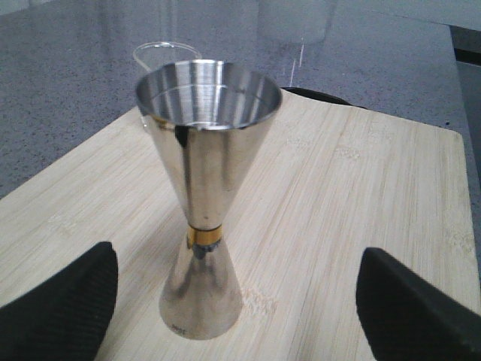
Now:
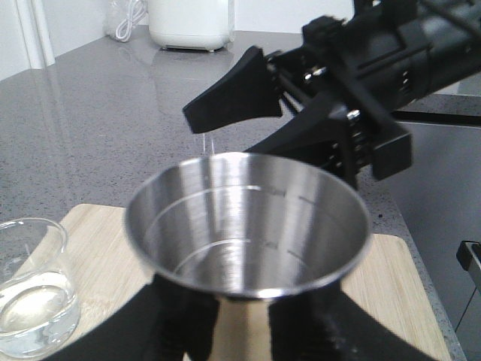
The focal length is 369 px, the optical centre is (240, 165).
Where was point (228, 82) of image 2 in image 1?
out of view
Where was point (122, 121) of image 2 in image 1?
[230, 22]
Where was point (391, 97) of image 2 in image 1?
out of view
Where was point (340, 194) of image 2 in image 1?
moved
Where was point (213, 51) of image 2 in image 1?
out of view
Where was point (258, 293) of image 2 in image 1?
moved
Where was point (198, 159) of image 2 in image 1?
moved
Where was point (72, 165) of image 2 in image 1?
[189, 47]
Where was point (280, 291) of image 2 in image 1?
moved
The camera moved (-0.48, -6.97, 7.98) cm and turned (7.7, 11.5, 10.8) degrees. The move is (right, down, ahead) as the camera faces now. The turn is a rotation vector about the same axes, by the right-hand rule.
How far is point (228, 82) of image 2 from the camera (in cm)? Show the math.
In image 1: out of view, so can't triangulate
Depth ≈ 25.7 cm
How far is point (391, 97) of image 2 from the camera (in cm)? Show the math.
In image 1: out of view, so can't triangulate
Depth ≈ 21.8 cm
